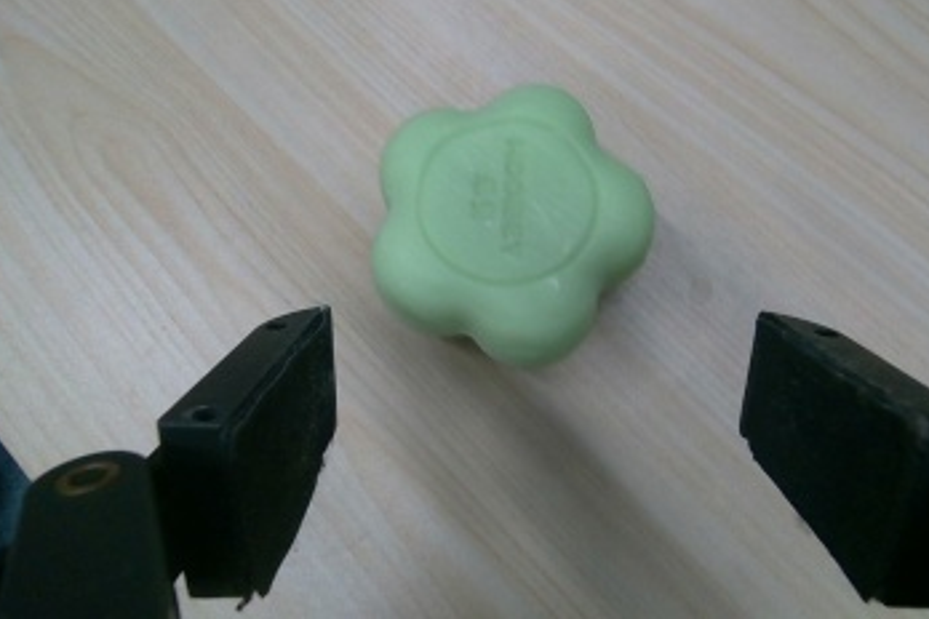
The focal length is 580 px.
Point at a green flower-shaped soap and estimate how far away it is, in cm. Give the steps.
Pixel: (516, 230)
Opposite edges: (420, 325), (584, 111)
Apparent span = sqrt((584 - 420)**2 + (325 - 111)**2) = 270 px
Physical span ~ 6.2 cm
Depth = focal length * physical span / apparent span = 580 * 6.2 / 270 = 13.3 cm
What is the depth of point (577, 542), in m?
0.143
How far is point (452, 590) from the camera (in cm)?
14.2
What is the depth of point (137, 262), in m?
0.162
